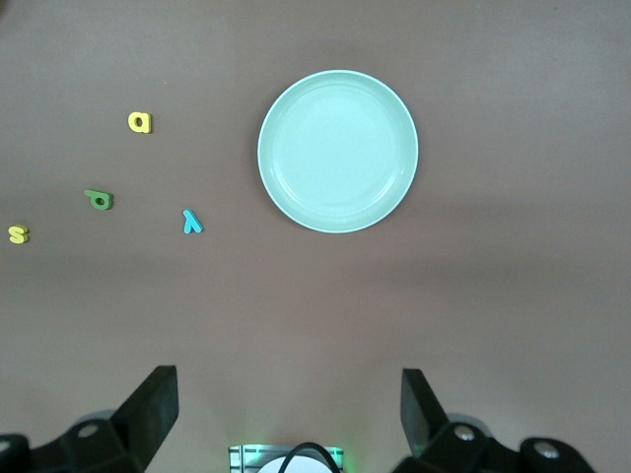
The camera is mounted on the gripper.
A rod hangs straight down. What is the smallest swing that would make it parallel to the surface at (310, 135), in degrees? roughly 88 deg
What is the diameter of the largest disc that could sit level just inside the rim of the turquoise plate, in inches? roughly 7.4 inches
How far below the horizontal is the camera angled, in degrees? roughly 72 deg
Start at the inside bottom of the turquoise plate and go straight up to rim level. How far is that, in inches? roughly 0.8 inches
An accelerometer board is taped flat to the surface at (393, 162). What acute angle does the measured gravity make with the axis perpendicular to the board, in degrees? roughly 22 deg
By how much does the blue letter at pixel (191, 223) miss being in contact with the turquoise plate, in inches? roughly 4.3 inches
